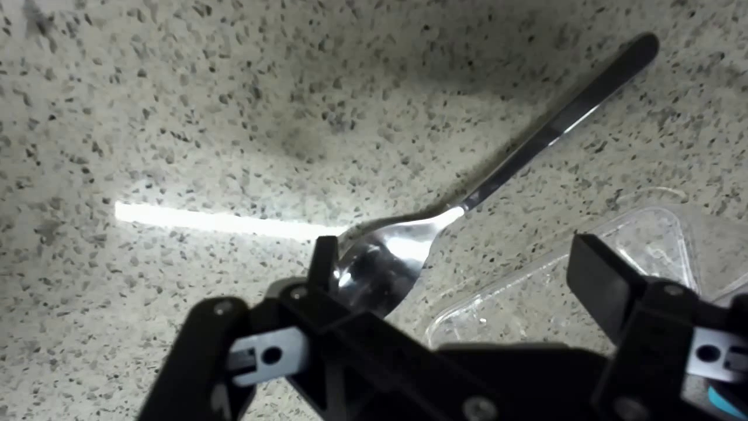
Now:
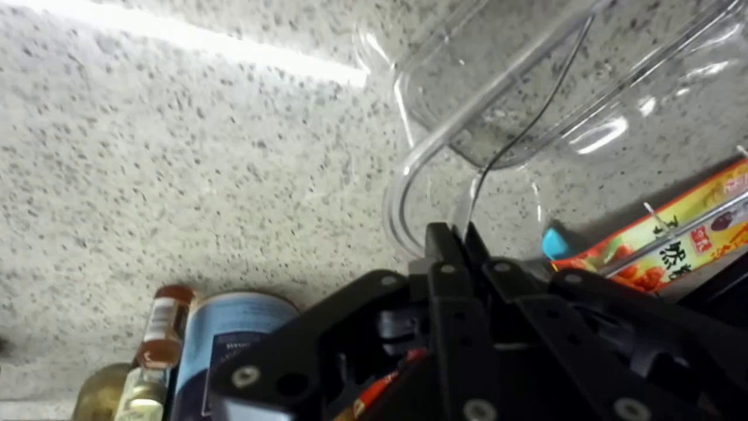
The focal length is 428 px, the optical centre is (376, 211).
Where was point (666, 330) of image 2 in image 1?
on the gripper
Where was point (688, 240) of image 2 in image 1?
out of view
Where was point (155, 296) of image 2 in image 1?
out of view
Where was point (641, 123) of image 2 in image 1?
out of view
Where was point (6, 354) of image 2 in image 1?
out of view
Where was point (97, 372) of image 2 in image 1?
out of view
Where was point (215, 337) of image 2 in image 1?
out of view
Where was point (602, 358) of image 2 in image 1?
on the gripper
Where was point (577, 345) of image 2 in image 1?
on the gripper
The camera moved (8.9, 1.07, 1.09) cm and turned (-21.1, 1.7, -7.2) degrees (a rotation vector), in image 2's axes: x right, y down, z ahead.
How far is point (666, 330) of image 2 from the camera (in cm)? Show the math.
Same point in image 1: it moves with the camera, so can't triangulate
Depth ≈ 10.1 cm
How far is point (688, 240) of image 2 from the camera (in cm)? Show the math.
Same point in image 1: out of view, so can't triangulate
Depth ≈ 31.5 cm
